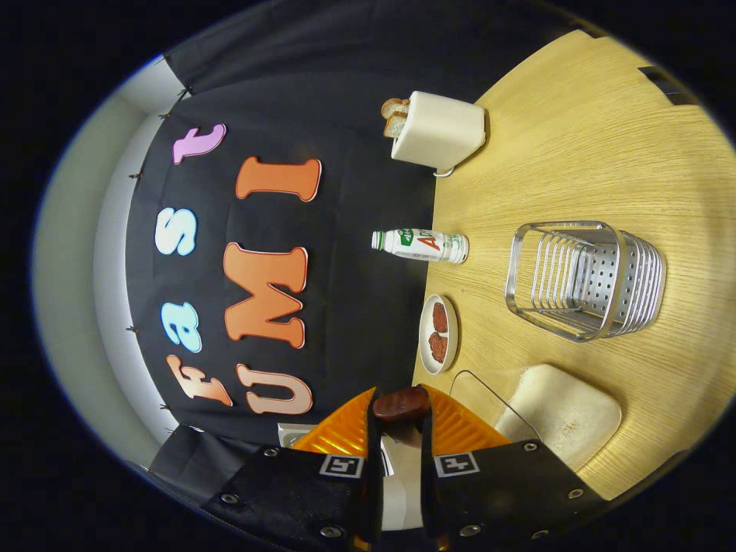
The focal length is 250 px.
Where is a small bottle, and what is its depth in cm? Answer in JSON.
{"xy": [423, 244], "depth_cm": 49.0}
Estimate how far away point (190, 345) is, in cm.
77.4
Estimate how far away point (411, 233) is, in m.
0.494
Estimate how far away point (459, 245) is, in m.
0.499
